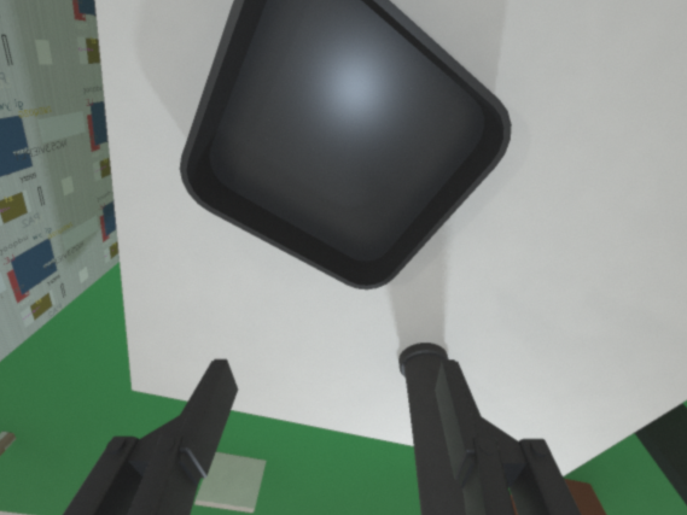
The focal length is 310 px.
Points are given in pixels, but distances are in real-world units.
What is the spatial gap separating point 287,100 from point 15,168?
0.540 meters

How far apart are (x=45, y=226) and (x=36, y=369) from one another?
5.940 ft

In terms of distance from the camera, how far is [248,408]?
0.669 metres

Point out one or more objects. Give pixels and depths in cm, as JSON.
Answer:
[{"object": "bin", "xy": [337, 128], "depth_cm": 35.5}]

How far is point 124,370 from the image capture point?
5.969 feet

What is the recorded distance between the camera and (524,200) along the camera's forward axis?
39.0 cm

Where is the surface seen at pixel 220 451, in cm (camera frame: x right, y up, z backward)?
(-90.0, -143.3, -229.1)

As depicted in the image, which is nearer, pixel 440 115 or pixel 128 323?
pixel 440 115

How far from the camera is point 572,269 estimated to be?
1.444 ft

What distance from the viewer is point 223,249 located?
454mm

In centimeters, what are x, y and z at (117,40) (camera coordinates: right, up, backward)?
(-22.4, 21.7, -32.8)

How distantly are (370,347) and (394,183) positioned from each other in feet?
0.993

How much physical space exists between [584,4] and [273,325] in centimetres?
54.9

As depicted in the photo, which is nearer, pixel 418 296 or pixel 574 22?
pixel 574 22

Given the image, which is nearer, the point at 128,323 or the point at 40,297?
the point at 128,323

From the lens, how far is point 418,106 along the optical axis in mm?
338

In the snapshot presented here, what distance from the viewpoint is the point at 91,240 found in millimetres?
796

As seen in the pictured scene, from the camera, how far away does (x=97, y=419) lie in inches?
83.20
